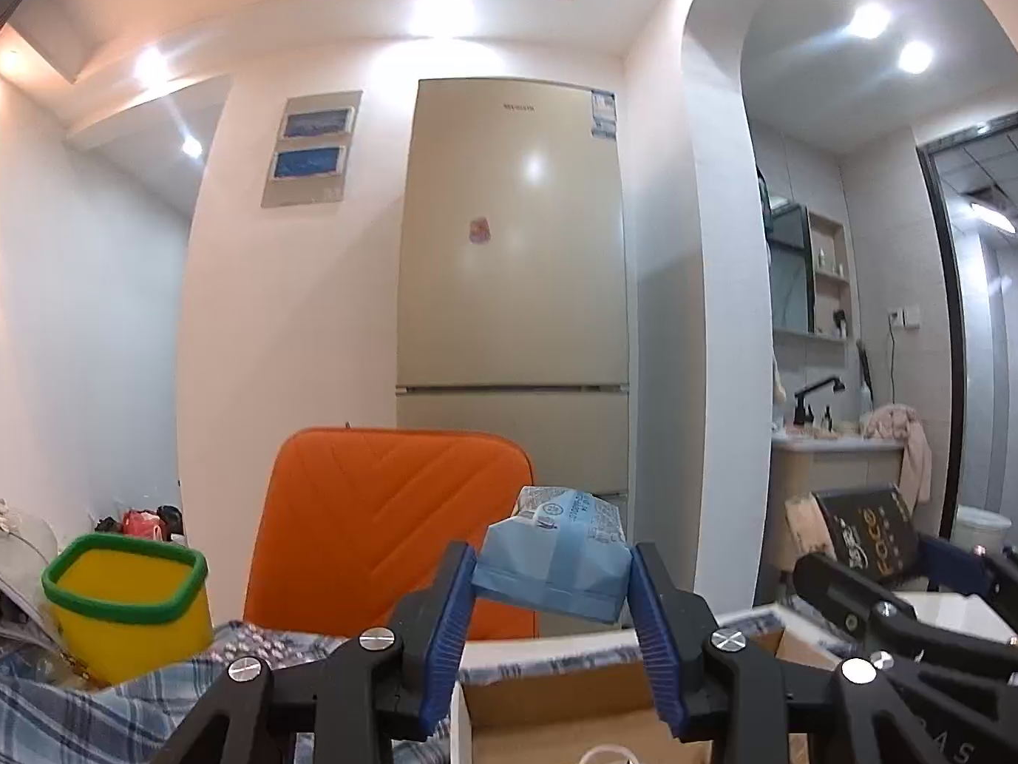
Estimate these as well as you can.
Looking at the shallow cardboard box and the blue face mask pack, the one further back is the shallow cardboard box.
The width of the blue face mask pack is 0.04m.
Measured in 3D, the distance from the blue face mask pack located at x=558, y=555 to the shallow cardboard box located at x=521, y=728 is 0.21m.
